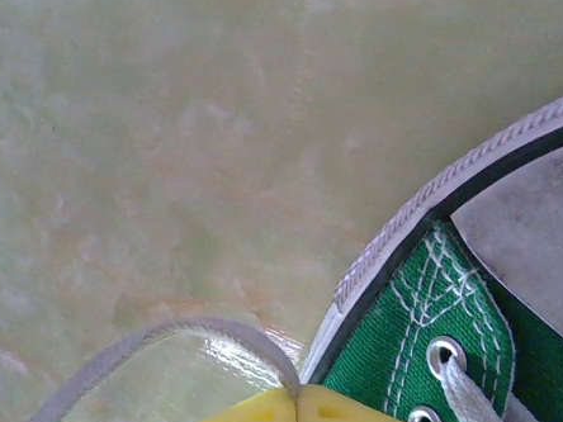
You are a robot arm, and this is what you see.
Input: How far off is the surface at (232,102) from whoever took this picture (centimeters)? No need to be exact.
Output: 15 centimeters
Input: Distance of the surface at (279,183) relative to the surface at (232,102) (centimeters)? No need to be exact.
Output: 3 centimeters
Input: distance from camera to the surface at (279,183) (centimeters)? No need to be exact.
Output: 15 centimeters
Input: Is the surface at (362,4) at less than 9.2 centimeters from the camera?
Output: No
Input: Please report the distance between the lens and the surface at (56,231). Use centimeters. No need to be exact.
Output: 19 centimeters
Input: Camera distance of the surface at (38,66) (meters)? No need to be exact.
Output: 0.18 meters
